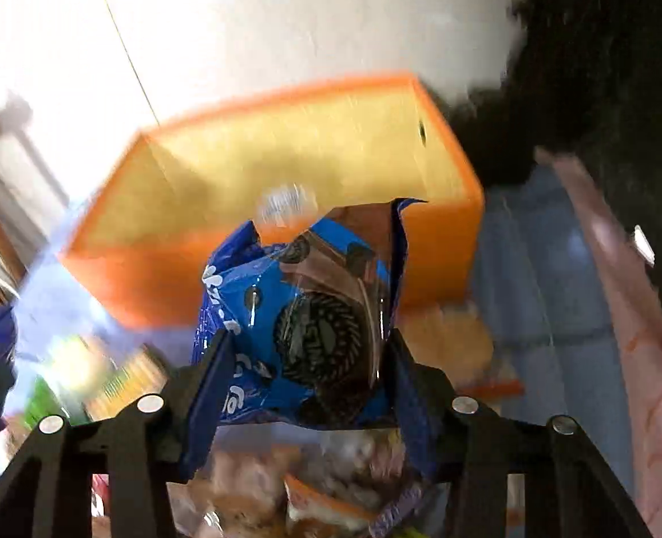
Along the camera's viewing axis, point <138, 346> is 32 cm out.
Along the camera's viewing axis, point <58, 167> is 45 cm out.
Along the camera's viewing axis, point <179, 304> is 28 cm out.
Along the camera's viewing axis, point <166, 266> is 24 cm out.
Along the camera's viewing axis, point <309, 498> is 19 cm out.
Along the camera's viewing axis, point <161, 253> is 22 cm out.
